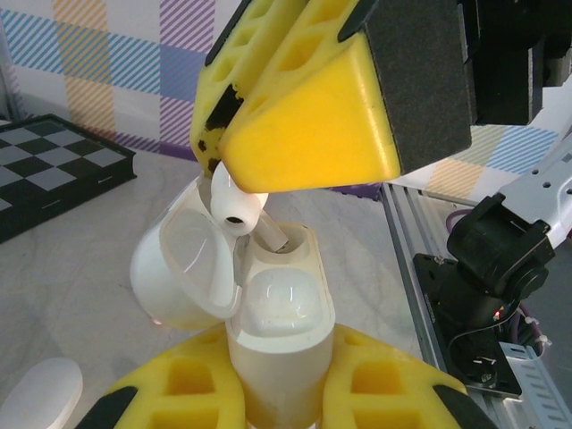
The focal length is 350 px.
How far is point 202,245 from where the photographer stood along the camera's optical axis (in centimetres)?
6.9

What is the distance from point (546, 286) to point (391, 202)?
260 millimetres

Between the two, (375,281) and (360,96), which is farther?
(375,281)

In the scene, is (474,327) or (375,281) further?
(375,281)

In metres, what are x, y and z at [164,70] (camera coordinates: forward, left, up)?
(0.608, 0.202, 0.254)

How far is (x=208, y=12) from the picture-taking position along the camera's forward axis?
55.3cm

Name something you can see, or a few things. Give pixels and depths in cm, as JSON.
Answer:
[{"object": "earbud", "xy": [234, 207], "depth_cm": 8.4}, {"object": "white charging case", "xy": [279, 308], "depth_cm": 6.6}]

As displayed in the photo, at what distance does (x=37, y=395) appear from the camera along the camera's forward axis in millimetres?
247

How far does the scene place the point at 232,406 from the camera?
0.180 feet

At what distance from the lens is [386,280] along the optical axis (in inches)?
18.06

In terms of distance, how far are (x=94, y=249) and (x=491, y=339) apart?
1.531ft

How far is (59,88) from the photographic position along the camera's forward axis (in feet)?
2.104

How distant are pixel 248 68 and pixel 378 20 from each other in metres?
0.039

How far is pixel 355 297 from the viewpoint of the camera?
1.387 ft

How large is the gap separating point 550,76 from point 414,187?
61.5 centimetres

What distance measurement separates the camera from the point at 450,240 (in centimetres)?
36.9

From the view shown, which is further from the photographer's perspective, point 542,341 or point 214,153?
point 542,341

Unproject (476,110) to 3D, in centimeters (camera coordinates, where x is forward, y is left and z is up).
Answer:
(11.3, -6.3, 3.4)
